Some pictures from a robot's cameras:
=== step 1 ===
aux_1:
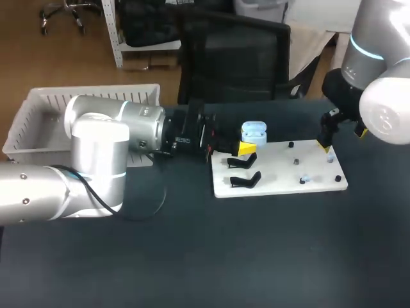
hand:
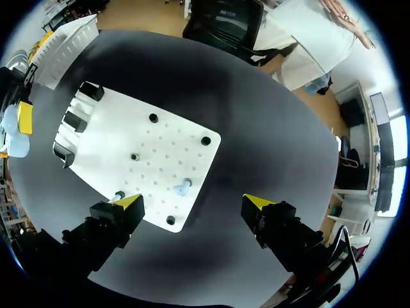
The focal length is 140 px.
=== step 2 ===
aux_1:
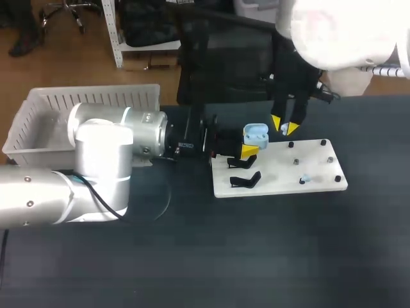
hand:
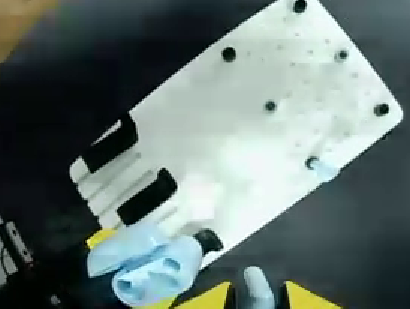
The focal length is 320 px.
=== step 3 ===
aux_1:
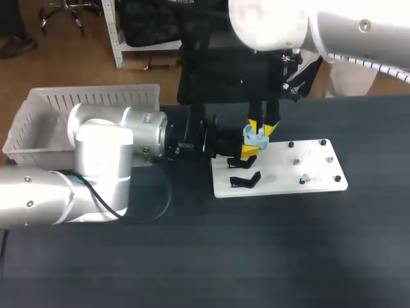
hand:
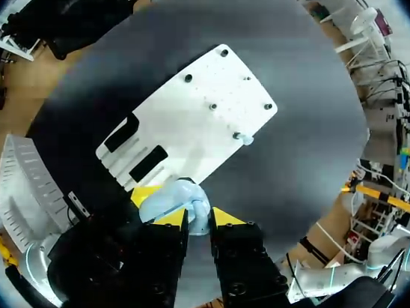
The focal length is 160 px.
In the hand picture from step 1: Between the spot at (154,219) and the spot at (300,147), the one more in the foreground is the spot at (154,219).
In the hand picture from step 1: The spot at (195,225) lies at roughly 18.2 cm from the camera.
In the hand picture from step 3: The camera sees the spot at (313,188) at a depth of 31.4 cm.
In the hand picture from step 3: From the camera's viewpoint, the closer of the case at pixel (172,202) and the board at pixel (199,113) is the case.
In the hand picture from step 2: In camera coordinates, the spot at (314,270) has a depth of 27.0 cm.
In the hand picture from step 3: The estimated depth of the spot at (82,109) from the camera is 21.5 cm.
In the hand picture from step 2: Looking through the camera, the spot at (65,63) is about 32.5 cm away.
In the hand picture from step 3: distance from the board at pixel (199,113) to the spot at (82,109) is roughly 21.7 cm
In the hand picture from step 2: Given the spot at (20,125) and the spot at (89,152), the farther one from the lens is the spot at (20,125).
